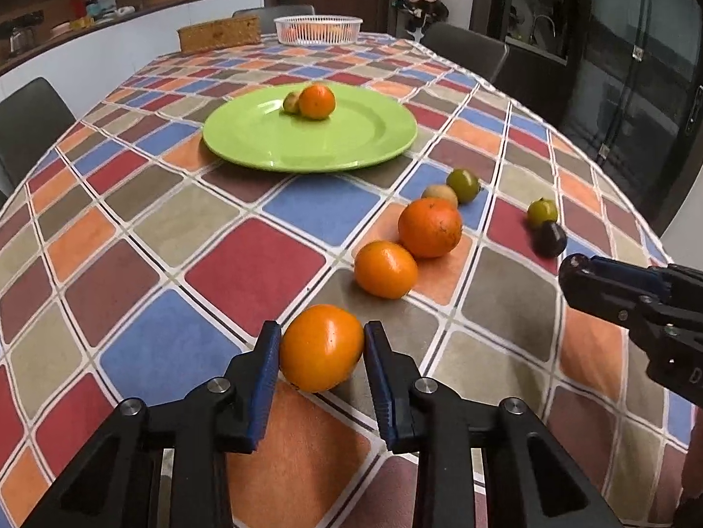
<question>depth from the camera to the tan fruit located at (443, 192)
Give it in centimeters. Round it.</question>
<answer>about 20 centimeters</answer>
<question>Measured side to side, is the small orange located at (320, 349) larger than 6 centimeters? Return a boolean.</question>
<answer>false</answer>
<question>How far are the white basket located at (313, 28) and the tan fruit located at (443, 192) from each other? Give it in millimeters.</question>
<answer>about 716 millimeters</answer>
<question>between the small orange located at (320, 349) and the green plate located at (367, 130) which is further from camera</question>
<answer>the green plate</answer>
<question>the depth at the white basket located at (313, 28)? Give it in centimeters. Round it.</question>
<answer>about 64 centimeters</answer>
